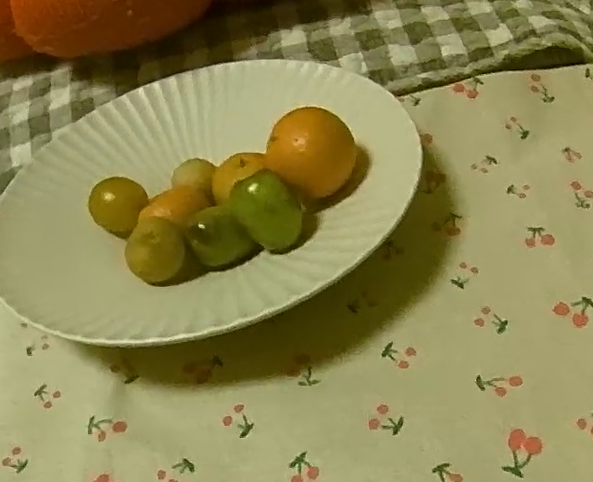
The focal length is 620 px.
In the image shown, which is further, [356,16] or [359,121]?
[356,16]

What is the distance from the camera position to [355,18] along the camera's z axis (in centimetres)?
37.1

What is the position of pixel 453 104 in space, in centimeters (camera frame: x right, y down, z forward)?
(8.6, -7.6, 32.8)

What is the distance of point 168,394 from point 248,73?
0.196m

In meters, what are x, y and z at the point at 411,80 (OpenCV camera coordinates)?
(0.067, -0.092, 0.343)

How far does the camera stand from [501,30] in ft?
1.122

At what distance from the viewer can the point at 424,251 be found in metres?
0.269

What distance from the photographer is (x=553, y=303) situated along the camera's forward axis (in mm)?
230

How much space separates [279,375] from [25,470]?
11.0cm

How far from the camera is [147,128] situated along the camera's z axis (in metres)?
0.347

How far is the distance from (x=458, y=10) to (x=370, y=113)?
12.6cm

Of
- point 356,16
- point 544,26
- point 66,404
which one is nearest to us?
point 66,404

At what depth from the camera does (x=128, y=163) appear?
0.336 metres

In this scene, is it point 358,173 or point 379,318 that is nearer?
point 379,318

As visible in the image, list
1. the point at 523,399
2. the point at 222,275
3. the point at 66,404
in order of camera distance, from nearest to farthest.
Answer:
the point at 523,399, the point at 66,404, the point at 222,275

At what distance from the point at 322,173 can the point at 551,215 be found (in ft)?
0.346

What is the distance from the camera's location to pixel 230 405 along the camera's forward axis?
0.737 feet

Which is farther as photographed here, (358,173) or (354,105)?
(354,105)

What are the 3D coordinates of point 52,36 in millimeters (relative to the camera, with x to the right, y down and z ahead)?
(-137, -129, 342)

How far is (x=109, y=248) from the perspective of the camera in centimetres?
29.5

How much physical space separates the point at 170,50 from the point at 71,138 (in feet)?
0.302

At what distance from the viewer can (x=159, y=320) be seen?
0.757 feet

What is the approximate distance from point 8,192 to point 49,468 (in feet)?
0.508
